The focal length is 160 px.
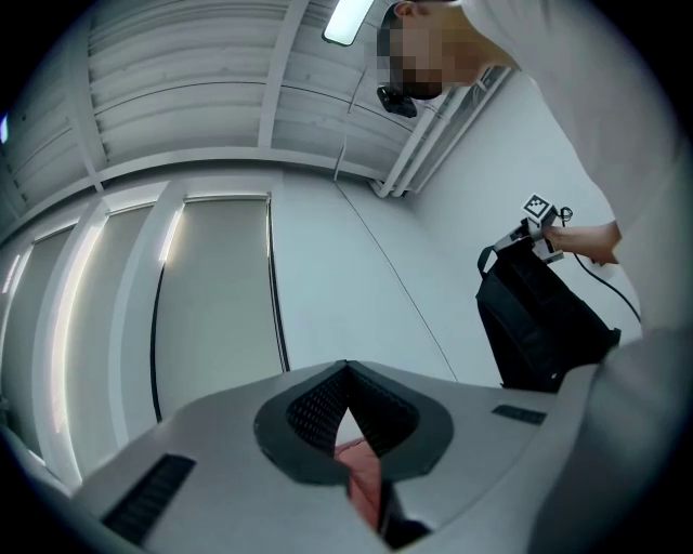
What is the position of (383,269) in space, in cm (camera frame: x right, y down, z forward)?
(26.6, -5.2, 110.0)

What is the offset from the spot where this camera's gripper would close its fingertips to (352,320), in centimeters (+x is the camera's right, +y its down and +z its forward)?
(3.0, 16.9, 71.1)

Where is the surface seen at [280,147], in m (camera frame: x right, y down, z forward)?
(-0.558, -1.138, 1.152)

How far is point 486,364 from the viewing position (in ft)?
3.28

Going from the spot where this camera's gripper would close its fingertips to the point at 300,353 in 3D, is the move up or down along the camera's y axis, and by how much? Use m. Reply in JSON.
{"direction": "down", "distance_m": 0.269}

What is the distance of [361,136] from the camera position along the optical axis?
131.0 cm

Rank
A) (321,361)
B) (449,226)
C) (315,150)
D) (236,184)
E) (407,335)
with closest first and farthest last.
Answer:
(321,361) < (407,335) < (236,184) < (315,150) < (449,226)

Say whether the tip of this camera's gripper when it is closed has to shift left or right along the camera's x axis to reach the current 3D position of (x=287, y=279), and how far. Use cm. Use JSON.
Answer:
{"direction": "left", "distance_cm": 30.0}

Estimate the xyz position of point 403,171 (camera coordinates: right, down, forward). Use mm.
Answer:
(644, -1173, 1563)

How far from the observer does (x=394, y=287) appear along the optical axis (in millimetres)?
1049

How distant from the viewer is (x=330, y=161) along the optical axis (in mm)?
1350

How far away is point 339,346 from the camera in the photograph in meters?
0.73

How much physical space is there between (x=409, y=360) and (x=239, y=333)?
37.19 inches

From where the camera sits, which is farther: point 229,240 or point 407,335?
point 229,240

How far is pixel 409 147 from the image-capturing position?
1242mm

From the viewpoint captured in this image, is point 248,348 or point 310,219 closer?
point 248,348

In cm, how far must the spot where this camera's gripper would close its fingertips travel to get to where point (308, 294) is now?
72.8

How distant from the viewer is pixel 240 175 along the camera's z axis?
1.12 meters

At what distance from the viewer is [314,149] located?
52.33 inches

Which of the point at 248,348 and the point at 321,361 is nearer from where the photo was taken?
the point at 321,361

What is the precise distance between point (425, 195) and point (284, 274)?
186.0 centimetres

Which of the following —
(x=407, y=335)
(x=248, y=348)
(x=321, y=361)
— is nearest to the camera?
(x=321, y=361)

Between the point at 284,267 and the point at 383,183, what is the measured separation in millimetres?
1528

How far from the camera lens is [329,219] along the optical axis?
1191 mm

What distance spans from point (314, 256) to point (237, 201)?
3.251 feet

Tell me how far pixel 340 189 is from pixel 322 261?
37.56 inches

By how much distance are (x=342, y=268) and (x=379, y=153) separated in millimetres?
1431
